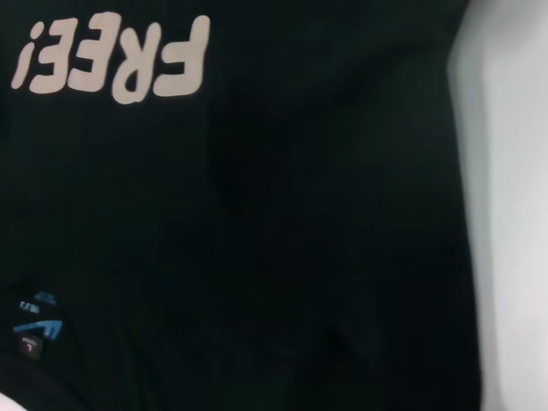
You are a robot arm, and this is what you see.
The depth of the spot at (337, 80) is 246 millimetres.
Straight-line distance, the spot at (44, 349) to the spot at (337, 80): 220 millimetres.
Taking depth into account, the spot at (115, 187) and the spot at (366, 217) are 154 millimetres apart.
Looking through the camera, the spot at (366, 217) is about 224 millimetres away.
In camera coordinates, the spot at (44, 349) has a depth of 297 millimetres.
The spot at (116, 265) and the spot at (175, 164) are 65 millimetres apart.
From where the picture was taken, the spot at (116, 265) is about 287 millimetres away.
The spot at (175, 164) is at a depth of 283 millimetres.
